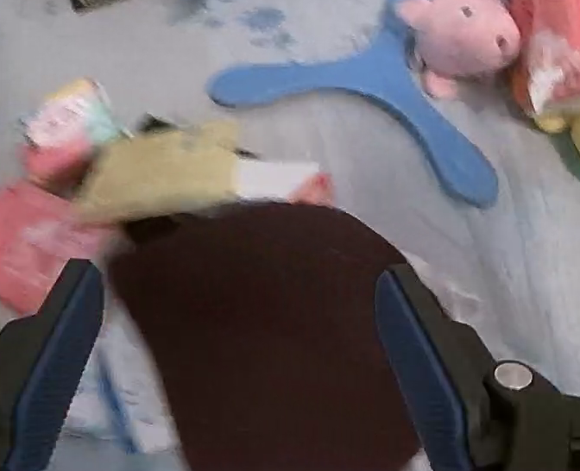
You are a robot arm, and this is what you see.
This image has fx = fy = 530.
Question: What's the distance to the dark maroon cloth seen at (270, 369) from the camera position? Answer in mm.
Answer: 300 mm

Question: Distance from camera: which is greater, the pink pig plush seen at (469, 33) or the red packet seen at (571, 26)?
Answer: The pink pig plush

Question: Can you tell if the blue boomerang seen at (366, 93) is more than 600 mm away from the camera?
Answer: No

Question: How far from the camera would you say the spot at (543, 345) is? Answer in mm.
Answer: 368 mm

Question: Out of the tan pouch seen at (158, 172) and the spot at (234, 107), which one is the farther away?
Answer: The spot at (234, 107)

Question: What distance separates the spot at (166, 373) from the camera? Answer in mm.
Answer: 323 mm

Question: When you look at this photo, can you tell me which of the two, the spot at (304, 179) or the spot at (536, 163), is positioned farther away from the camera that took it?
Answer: The spot at (536, 163)

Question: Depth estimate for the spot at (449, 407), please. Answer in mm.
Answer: 82 mm

